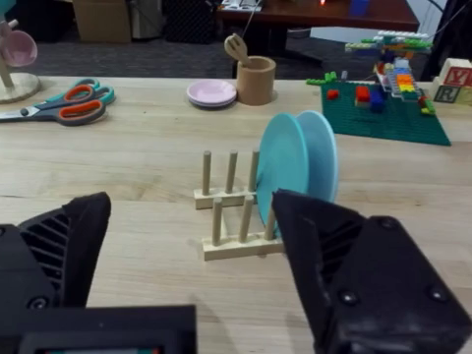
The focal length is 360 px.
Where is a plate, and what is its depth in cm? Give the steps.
Pixel: (207, 91)
Opposite edges: (187, 91), (235, 91)
Apparent size = 235 - 187 = 48 px
Physical size ~ 7.7 cm
Depth = focal length * physical size / apparent size = 360 * 7.7 / 48 = 57.8 cm
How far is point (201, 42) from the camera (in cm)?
303.9
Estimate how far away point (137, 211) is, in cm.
39.4
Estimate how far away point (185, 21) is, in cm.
295.5
